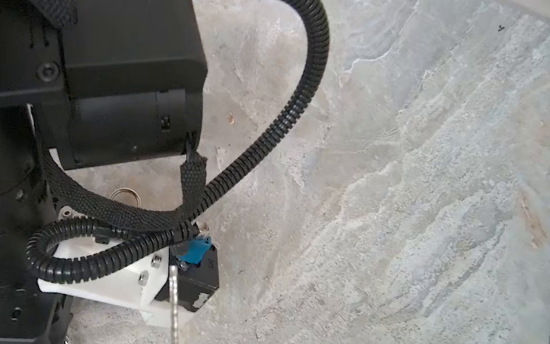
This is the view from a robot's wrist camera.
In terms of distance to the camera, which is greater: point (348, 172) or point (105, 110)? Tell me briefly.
Point (348, 172) is further away.
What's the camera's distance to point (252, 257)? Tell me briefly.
It's 13.8 in away.
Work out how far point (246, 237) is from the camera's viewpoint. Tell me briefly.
Approximately 14.0 in.
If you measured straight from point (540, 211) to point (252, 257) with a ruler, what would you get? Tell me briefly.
~12.2 in
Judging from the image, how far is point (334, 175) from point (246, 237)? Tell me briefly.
Around 4.4 in.
